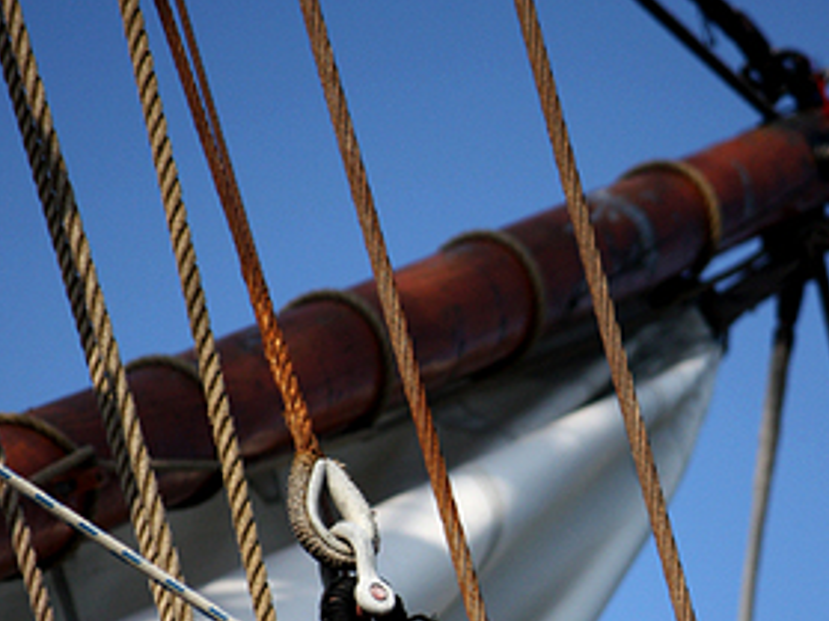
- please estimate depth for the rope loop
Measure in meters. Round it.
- Depth: 2.4 meters.
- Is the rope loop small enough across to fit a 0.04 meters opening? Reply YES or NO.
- NO
